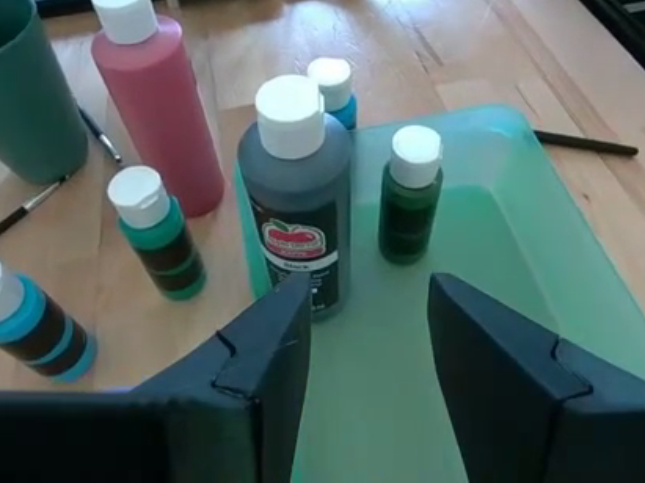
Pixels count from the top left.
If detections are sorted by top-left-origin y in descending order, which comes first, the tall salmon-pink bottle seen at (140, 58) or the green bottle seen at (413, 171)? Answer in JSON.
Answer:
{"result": "the green bottle"}
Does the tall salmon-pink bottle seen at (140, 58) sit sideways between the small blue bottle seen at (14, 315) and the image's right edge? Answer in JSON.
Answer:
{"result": "yes"}
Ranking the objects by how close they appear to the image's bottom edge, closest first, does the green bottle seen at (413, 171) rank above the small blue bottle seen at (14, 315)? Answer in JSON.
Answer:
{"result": "no"}
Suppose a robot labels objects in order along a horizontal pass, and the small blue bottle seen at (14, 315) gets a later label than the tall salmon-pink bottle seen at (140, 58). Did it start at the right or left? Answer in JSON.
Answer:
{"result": "right"}
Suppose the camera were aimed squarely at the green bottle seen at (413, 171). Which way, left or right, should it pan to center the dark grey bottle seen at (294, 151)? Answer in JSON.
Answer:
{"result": "left"}
